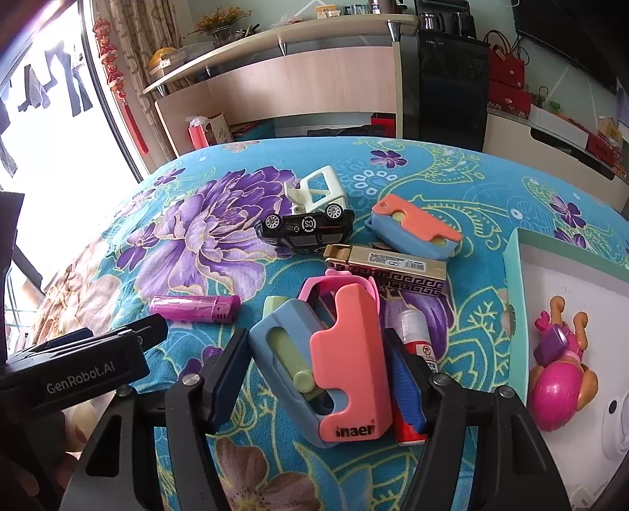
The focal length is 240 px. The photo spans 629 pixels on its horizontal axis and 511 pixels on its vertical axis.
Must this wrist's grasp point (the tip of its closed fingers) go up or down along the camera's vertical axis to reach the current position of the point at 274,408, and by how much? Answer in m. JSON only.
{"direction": "down", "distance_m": 0.039}

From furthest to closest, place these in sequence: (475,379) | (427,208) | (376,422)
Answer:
1. (427,208)
2. (475,379)
3. (376,422)

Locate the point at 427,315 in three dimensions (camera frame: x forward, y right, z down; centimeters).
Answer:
(14.0, 7.2, 2.9)

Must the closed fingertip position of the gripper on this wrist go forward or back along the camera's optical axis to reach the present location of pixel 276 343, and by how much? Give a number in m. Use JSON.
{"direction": "back", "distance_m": 0.021}

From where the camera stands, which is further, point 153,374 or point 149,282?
point 149,282

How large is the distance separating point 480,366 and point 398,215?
123 mm

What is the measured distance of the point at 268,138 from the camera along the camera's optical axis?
1515 millimetres

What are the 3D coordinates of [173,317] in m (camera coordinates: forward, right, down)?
(0.157, -0.105, 0.035)

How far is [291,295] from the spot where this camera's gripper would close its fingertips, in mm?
42

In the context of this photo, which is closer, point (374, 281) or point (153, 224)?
point (374, 281)

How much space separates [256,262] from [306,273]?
1.69 inches

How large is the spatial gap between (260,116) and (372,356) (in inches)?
64.97

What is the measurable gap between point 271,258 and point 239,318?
5.6cm

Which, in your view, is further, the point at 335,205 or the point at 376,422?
the point at 335,205

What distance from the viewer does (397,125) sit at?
2.473 feet

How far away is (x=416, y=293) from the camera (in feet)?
0.500

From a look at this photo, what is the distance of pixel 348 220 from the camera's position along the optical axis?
165 mm

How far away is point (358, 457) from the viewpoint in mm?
92

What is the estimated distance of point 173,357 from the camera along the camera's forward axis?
14.0 centimetres

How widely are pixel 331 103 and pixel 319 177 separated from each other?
127.0 cm

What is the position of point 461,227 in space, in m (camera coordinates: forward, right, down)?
(0.178, 0.128, -0.037)

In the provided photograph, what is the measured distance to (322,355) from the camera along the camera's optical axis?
0.318ft

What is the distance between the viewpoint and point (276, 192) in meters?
0.250

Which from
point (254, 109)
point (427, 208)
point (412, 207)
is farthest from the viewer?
point (254, 109)

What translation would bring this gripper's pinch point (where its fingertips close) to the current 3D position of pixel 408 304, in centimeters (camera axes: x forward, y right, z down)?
(1.9, 6.1, -1.4)

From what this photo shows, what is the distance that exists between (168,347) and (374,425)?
5.74 inches

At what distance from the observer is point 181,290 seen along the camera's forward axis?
18.0cm
